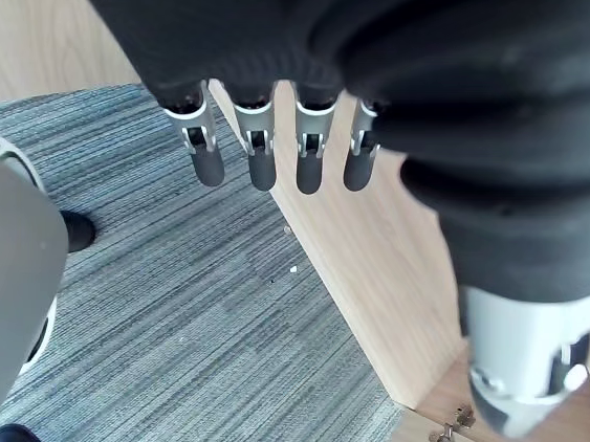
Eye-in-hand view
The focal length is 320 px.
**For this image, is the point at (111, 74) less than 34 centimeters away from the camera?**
No.

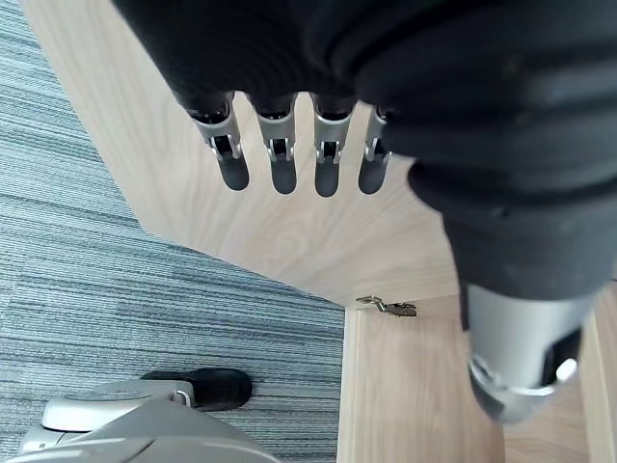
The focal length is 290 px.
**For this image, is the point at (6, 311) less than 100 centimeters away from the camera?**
Yes.

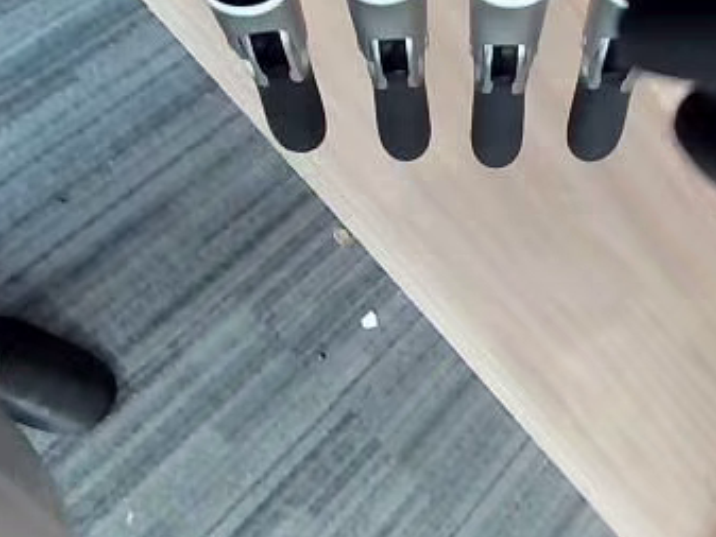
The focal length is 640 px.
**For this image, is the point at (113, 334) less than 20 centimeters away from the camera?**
No.

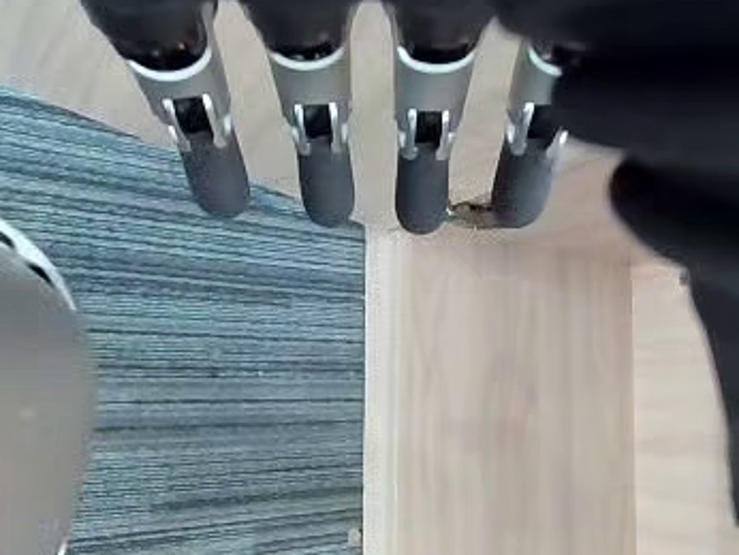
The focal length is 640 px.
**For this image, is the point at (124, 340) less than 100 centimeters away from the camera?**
Yes.

